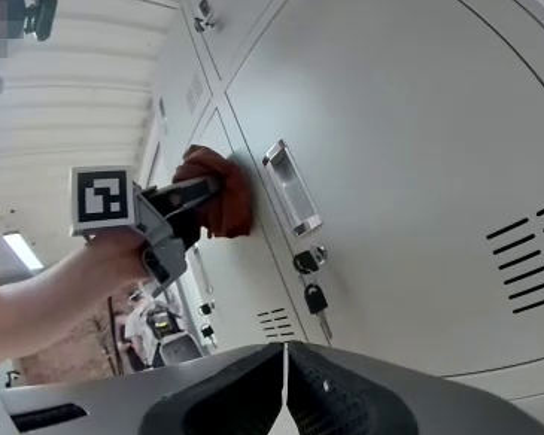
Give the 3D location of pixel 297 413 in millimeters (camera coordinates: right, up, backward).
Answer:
(11, -92, -84)

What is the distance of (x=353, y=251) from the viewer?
0.197m

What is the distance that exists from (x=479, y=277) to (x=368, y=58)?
197 millimetres

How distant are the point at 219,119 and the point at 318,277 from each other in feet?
0.929

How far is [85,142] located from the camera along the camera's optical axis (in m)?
1.625

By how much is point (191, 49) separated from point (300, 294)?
0.530 meters

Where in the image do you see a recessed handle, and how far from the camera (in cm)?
[291, 186], 24.7 cm

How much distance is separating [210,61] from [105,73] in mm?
1655

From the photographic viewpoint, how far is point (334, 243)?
0.212m

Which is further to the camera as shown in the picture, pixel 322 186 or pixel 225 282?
pixel 225 282

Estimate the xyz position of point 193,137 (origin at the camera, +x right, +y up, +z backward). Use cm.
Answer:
(-15.6, 15.9, -42.5)

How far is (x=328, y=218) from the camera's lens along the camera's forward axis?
215 mm

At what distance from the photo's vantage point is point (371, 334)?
0.613 ft

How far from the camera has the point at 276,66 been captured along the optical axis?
24.4 centimetres

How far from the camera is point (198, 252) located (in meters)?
0.461

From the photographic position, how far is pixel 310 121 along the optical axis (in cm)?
21.8

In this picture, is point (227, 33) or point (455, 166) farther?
point (227, 33)
